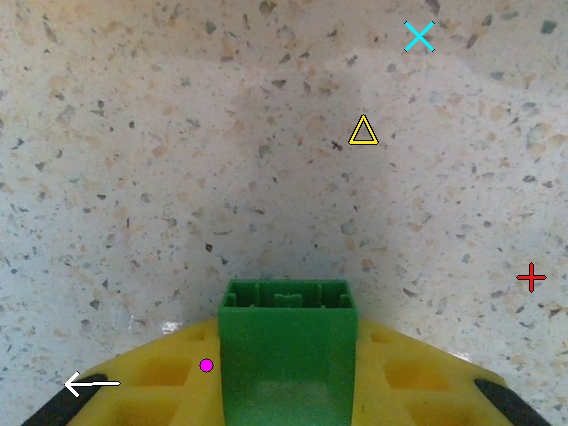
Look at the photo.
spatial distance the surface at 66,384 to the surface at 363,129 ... 11 cm
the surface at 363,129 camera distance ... 8 cm
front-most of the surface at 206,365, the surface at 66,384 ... the surface at 206,365
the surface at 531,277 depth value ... 9 cm
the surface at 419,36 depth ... 8 cm
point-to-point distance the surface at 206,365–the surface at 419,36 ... 8 cm
